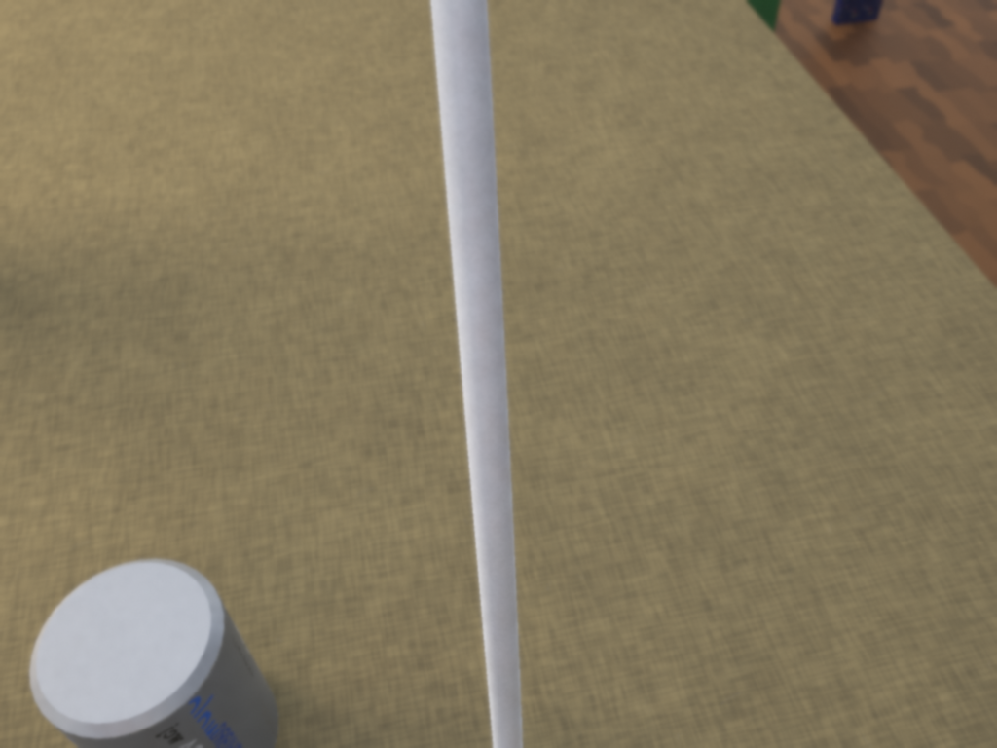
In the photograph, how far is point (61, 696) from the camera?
32.9 centimetres

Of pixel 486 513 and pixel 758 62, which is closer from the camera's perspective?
pixel 486 513

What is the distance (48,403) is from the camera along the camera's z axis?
0.571 meters

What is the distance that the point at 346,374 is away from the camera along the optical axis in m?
0.581

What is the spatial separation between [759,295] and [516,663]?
1.581 feet

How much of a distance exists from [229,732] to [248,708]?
14mm

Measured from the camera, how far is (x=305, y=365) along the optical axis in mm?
587

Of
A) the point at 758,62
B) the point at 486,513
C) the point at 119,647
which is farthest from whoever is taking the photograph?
the point at 758,62

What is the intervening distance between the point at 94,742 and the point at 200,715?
0.123 ft

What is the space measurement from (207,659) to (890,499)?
14.82 inches

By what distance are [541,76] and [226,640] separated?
0.626 metres

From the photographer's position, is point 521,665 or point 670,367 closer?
point 521,665

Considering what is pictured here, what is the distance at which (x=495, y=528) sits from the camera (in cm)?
15.8

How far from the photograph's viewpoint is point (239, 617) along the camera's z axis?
468mm

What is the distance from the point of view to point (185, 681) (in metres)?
0.331

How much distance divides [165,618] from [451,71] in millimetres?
298

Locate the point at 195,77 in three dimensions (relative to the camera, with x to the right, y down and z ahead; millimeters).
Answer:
(-289, -282, 839)

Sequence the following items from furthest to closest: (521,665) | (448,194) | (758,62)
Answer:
(758,62)
(521,665)
(448,194)

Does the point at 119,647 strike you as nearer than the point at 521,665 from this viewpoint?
Yes

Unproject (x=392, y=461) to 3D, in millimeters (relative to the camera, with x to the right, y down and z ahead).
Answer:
(-64, 53, 533)

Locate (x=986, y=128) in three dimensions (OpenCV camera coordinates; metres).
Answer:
(1.300, -0.655, 2.350)

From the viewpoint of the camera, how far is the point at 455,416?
55.4 centimetres

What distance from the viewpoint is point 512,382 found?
57.2 cm
